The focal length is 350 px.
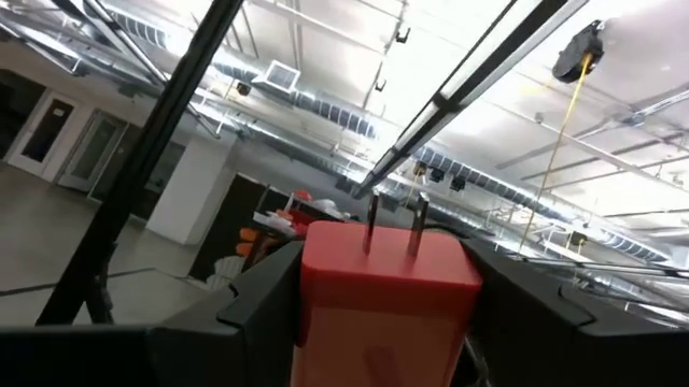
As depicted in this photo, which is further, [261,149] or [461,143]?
[261,149]

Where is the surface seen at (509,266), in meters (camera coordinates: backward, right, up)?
(-0.083, 0.039, -0.017)

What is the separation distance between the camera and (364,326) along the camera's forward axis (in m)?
0.085

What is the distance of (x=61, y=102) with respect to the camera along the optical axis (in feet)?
16.145

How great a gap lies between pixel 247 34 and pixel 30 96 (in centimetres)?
371.4

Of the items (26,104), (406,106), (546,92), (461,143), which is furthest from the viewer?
(26,104)

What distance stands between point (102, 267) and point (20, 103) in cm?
611.4

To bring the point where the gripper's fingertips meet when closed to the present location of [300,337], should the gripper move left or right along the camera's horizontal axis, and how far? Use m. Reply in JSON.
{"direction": "left", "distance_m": 0.022}

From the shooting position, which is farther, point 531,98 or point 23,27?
point 23,27

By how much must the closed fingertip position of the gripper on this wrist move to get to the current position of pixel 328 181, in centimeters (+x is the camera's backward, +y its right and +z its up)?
(-498.6, -26.0, 23.8)

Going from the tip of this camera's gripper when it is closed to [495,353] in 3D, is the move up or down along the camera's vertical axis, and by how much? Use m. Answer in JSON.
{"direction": "down", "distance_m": 0.019}

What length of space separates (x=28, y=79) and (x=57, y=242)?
291.2 centimetres

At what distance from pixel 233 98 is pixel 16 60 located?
3297 mm

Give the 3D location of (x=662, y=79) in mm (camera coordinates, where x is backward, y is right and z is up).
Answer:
(-2139, 1972, 731)

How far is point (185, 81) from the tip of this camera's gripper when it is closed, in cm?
59.2

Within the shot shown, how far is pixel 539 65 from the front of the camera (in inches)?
95.02

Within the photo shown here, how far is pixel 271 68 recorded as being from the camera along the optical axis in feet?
11.815

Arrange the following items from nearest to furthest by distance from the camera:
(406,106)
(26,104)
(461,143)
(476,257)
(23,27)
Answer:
(476,257) < (406,106) < (461,143) < (23,27) < (26,104)

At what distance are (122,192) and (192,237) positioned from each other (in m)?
4.838

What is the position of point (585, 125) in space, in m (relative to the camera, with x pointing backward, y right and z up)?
(-2.760, 1.922, 0.571)

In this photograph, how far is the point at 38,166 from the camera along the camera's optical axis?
4.821m

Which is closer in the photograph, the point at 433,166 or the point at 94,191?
the point at 433,166

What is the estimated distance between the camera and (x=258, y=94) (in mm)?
4196

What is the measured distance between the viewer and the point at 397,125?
3.711 meters

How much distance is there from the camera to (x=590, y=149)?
9.788ft

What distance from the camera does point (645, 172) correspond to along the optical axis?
2900mm

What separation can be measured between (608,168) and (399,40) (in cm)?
223.8
